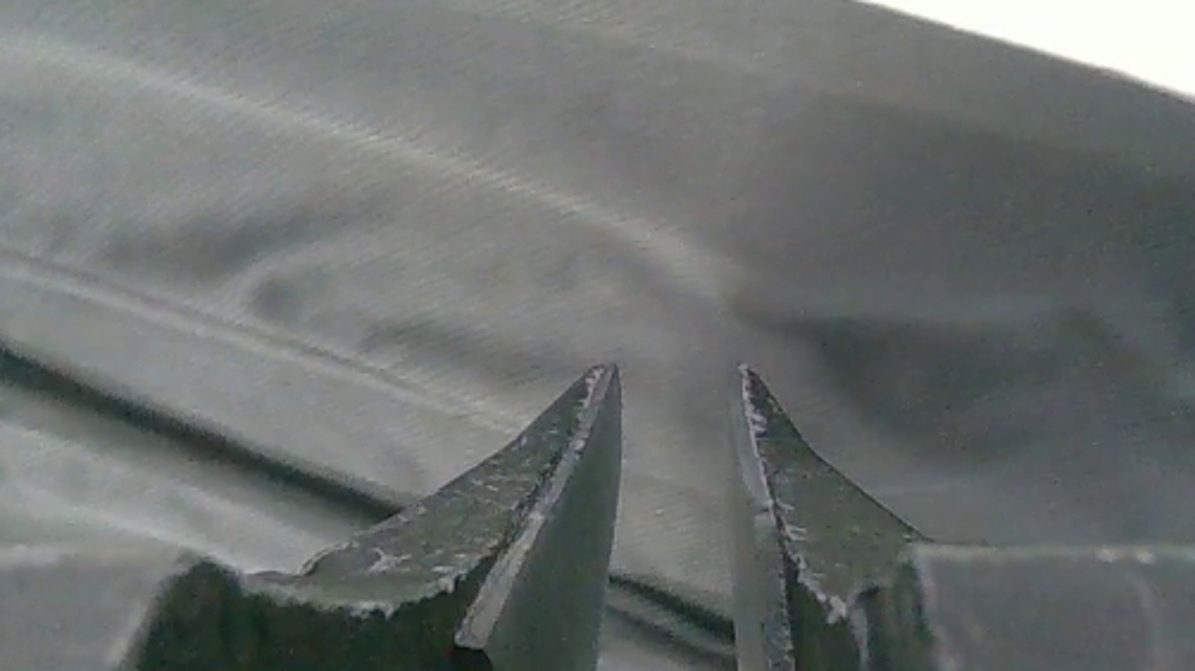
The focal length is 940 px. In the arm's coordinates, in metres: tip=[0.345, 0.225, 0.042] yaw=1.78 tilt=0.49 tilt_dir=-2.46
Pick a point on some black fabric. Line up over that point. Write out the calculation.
Black fabric: pixel (320, 148)
Going straight down, the gripper lands at: (712, 308)
Error right in the picture ≈ -0.076 m
Error up in the picture ≈ 0.026 m
Picture right, in the arm's axes = (cos(yaw), sin(yaw)) = (cos(1.78), sin(1.78)) = (-0.208, 0.978)
Picture up, in the arm's axes = (-sin(yaw), cos(yaw)) = (-0.978, -0.208)
Move = error right * picture right + error up * picture up = -0.076 * (-0.208, 0.978) + 0.026 * (-0.978, -0.208) = (-0.010, -0.080) m
Target = tip + move = (0.345, 0.225) + (-0.010, -0.080) = (0.335, 0.145) m
Distance to move = sqrt((-0.010)^2 + (-0.080)^2) = 0.081 m
Already lined up (within 0.02 m)? 0.081 >= 0.02, so no
